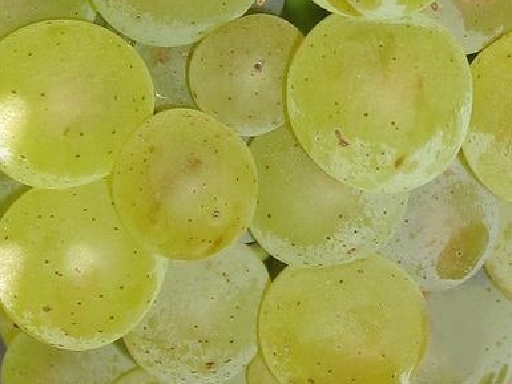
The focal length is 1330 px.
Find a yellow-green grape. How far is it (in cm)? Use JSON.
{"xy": [381, 100], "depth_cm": 10.7}
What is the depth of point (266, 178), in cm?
11.6
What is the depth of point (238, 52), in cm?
11.2
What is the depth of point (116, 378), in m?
0.132
